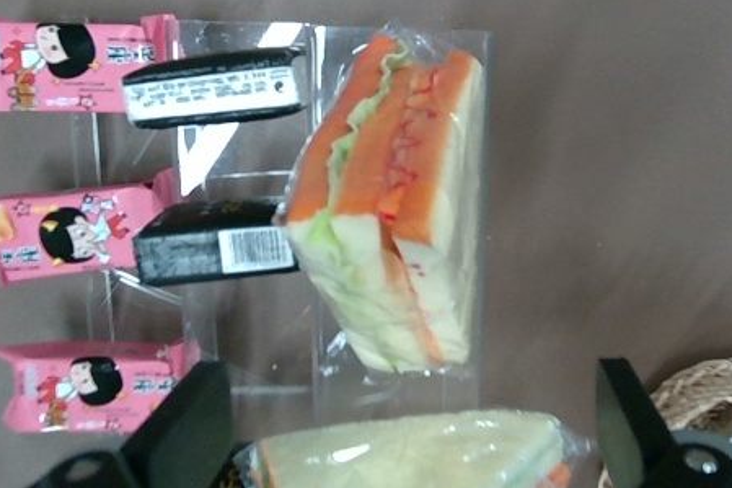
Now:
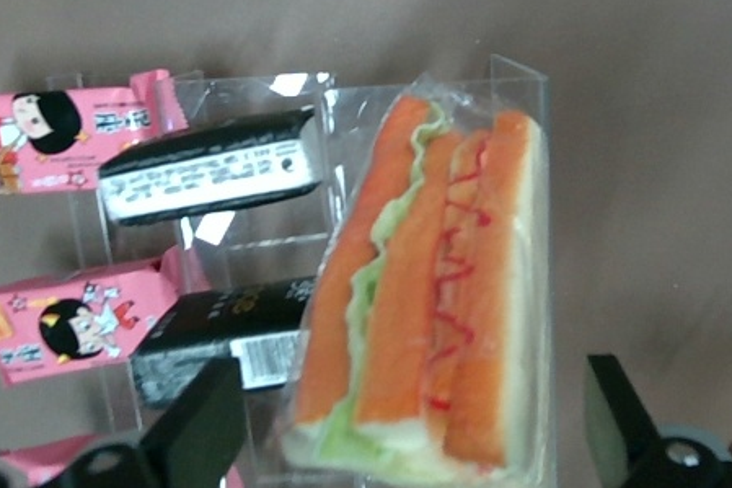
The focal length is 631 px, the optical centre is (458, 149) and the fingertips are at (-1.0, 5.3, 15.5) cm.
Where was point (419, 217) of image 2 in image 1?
[384, 114]
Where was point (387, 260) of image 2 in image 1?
[358, 135]
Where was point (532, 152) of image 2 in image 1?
[473, 79]
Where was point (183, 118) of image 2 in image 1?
[183, 57]
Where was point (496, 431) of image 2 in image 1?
[427, 222]
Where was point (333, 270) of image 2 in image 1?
[318, 139]
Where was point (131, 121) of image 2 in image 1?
[139, 55]
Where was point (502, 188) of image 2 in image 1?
[448, 96]
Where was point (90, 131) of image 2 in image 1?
[102, 61]
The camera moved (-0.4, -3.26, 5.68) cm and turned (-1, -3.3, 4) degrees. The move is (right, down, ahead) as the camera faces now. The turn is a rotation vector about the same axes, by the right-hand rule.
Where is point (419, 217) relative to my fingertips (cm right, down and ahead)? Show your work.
Match in image 1: (384, 114)
Lens distortion: small
With the camera's turn undone = (384, 114) rotated by (1, 3.3, -4) degrees = (418, 107)
Shift in y = 107 - 217 = -110 px
Pixels from centre = 107 - 149 = -42 px
Depth = (focal length * move down - pixels from centre * move ahead) / shift = (631 * (-3.26) - (-42) * 5.68) / (-110) = (-2057.06 - (-238.56)) / (-110) = -1818.5 / (-110) = 16.5 cm
Right of the camera = (x - centre x) * depth / focal length = (419 - 458) * 16.5 / 631 = -1.0 cm
Down from the camera = (y - centre y) * depth / focal length = (217 - 149) * 16.5 / 631 = 1.8 cm
From the fingertips = (right, down, depth) - fingertips = (-1.0, 1.8, 16.5) - (-1.0, 5.3, 15.5) = (0.0, -3.5, 1.0) cm
Is that point where the fingertips would close? no
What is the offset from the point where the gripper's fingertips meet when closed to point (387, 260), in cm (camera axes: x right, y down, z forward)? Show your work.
Match in image 1: (358, 135)
Lens distortion: small
With the camera's turn undone = (358, 135) rotated by (1, 3.3, -4) degrees = (394, 130)
Shift in y = 130 - 260 = -130 px
Pixels from centre = 130 - 149 = -19 px
Depth = (focal length * move down - pixels from centre * move ahead) / shift = (631 * (-3.26) - (-19) * 5.68) / (-130) = (-2057.06 - (-107.92)) / (-130) = -1949.14 / (-130) = 15.0 cm
Right of the camera = (x - centre x) * depth / focal length = (387 - 458) * 15.0 / 631 = -1.7 cm
Down from the camera = (y - centre y) * depth / focal length = (260 - 149) * 15.0 / 631 = 2.6 cm
From the fingertips = (right, down, depth) - fingertips = (-1.7, 2.6, 15.0) - (-1.0, 5.3, 15.5) = (-0.7, -2.7, -0.5) cm
Is that point where the fingertips would close? no
